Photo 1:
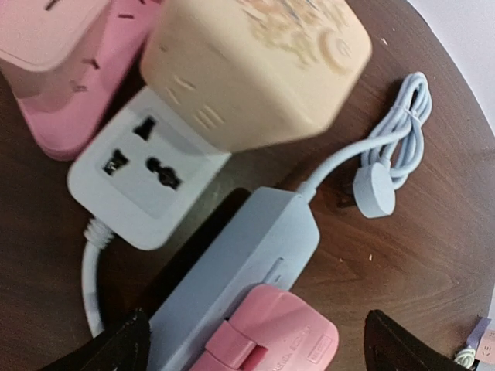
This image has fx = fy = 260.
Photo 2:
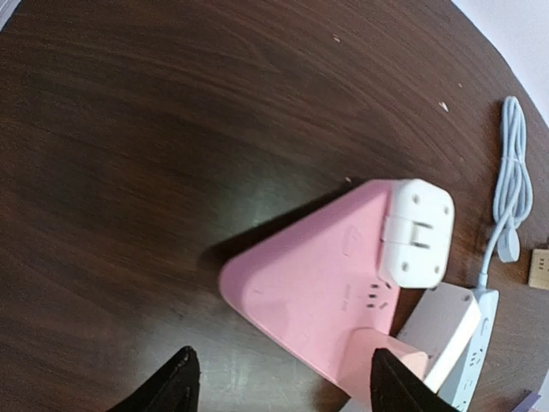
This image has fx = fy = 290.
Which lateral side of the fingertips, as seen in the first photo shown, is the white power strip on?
Left.
